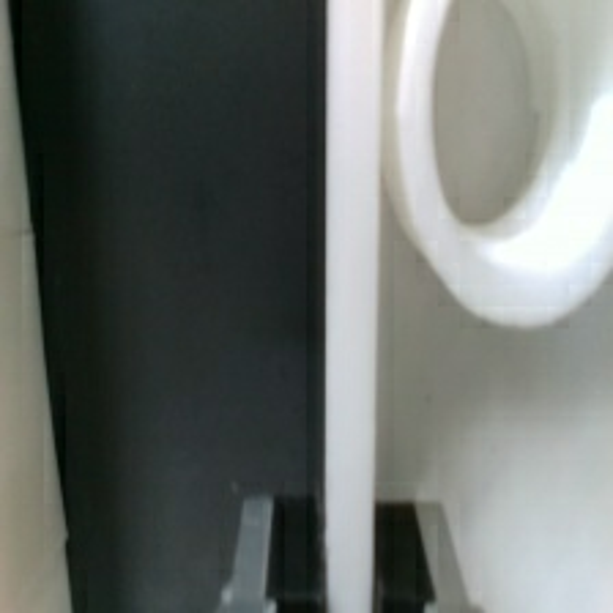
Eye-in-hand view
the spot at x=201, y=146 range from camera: 4.3 in
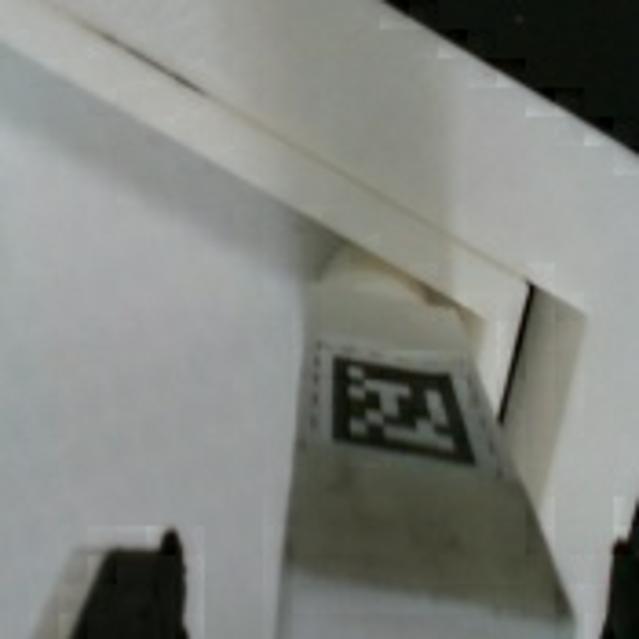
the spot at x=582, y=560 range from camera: 5.0 in
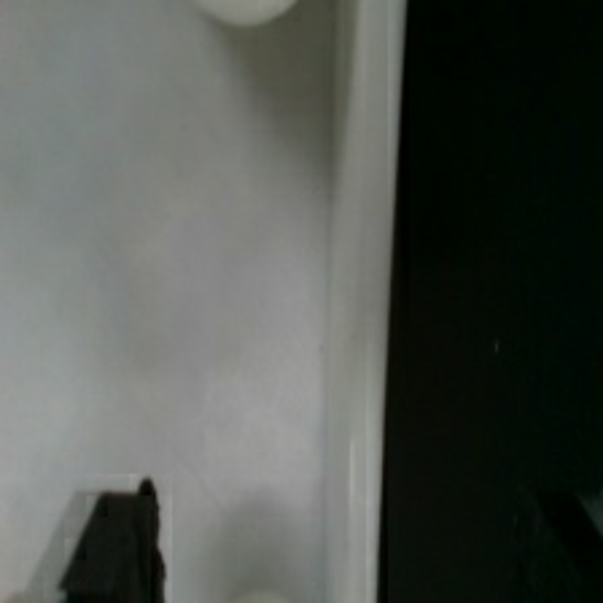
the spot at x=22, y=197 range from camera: 3.7 in
